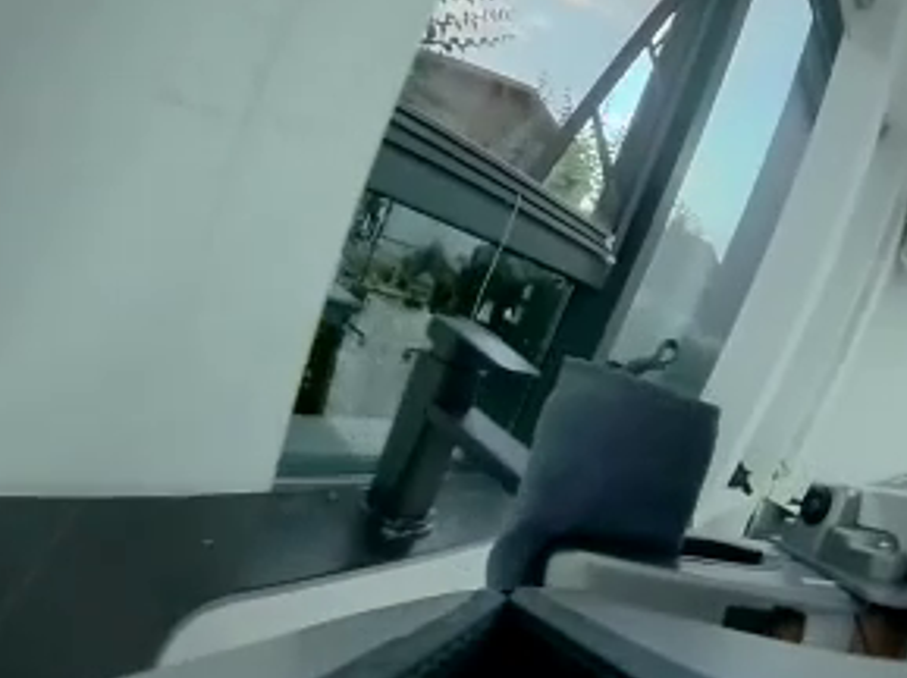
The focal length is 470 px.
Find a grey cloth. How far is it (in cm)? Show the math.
Pixel: (622, 450)
Edge pixels: (529, 468), (685, 526)
Size in pixels = sqrt((685 - 529)^2 + (526 - 468)^2) = 166 px
Real size: about 5.8 cm
Distance = focal length * real size / size in pixels = 470 * 5.8 / 166 = 16.4 cm
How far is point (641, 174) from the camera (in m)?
1.03
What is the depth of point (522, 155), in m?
0.83
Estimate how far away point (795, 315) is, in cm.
154.5
